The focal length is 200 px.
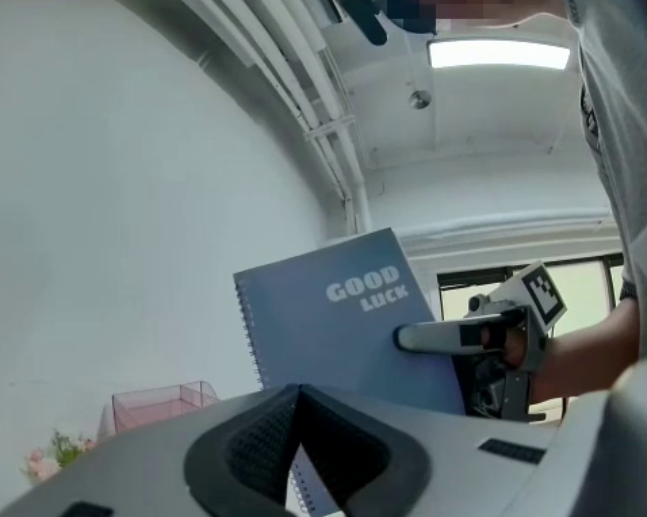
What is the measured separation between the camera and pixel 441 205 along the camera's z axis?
1889 mm

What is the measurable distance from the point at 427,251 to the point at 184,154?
1.959 meters

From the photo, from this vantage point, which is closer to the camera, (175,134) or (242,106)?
(175,134)

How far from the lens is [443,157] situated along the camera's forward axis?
2041 millimetres

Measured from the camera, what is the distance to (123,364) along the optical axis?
1.189ft

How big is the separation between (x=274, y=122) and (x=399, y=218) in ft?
4.550

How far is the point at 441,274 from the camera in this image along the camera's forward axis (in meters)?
2.051

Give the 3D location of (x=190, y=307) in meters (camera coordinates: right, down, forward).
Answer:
(-0.481, 0.171, 0.628)

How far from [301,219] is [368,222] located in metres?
0.596

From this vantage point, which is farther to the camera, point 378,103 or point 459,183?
point 459,183

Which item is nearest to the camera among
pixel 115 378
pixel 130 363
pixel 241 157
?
pixel 115 378

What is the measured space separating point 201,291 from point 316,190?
1605mm

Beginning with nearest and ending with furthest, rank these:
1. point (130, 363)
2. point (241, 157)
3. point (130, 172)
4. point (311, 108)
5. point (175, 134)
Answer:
1. point (130, 363)
2. point (130, 172)
3. point (175, 134)
4. point (241, 157)
5. point (311, 108)

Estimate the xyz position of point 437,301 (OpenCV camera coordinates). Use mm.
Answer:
(1157, 400, 1928)

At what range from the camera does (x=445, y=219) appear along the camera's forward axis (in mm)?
1834

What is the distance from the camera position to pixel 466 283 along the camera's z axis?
77.64 inches

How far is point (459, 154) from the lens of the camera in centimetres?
199.1

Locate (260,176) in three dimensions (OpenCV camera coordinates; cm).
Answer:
(-36.4, -50.0, 116.3)

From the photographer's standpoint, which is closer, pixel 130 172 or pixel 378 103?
pixel 130 172

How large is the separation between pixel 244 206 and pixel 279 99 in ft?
3.630

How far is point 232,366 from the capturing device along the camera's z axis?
760 millimetres

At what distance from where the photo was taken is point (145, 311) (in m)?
0.470

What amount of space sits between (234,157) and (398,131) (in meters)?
1.722
